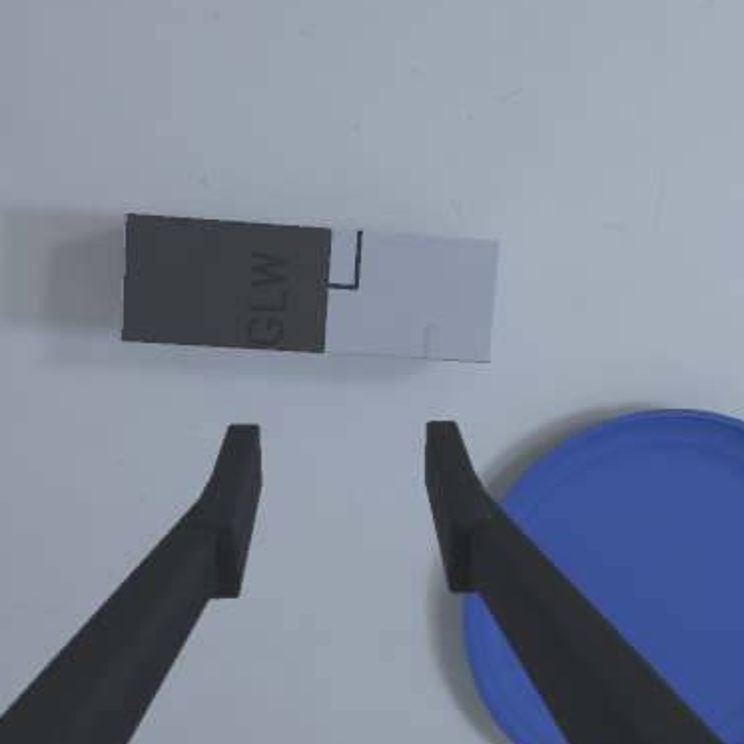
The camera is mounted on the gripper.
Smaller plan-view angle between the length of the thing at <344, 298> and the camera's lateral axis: 4 deg
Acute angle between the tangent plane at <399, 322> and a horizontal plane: 0 deg
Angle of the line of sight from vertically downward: 10 deg
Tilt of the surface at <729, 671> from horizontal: 0 deg
